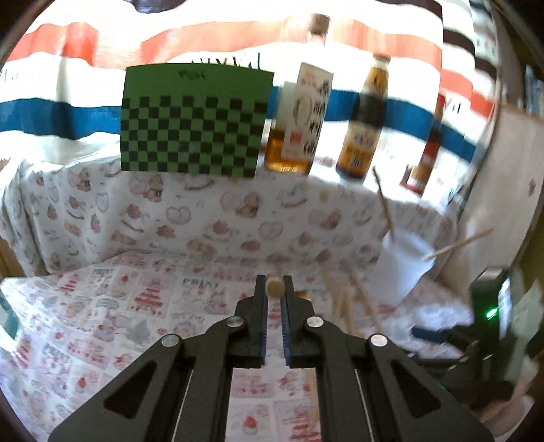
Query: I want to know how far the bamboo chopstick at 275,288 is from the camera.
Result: 10.9 cm.
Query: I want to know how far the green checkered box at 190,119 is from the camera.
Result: 19.2 cm.
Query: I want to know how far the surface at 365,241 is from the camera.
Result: 35.7 cm.
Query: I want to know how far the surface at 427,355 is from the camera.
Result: 19.9 cm.
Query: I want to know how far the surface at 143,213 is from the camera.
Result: 25.5 cm.
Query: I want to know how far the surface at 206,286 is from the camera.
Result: 26.8 cm.
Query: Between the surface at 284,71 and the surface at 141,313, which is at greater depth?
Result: The surface at 284,71.
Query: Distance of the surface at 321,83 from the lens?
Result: 22.3 cm.
